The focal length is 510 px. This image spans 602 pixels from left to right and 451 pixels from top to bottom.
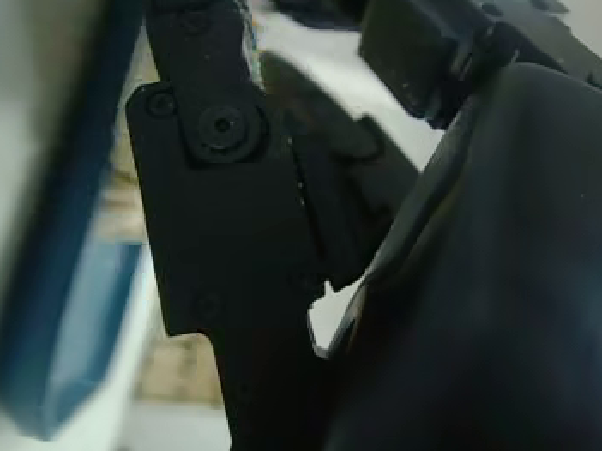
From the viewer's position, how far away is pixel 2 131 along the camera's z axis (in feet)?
0.382

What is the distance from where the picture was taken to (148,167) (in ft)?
0.252

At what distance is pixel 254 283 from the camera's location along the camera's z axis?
0.075 meters

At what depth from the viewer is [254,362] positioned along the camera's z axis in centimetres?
7.4

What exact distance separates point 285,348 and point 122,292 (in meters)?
0.232

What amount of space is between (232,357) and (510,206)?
0.139 ft

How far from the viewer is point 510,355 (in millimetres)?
53

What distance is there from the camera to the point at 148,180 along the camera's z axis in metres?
0.077

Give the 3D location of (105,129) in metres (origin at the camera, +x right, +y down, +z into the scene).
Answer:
(-0.057, -0.028, 0.153)

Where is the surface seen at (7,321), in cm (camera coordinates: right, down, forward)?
(-8.0, 2.6, 15.1)

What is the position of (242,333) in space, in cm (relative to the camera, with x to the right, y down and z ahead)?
(-0.8, 1.5, 7.4)

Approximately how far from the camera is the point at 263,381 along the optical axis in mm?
74

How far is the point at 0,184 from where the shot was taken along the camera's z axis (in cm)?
12.3

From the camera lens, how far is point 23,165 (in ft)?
0.438

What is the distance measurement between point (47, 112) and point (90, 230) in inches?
1.32

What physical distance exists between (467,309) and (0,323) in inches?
5.41
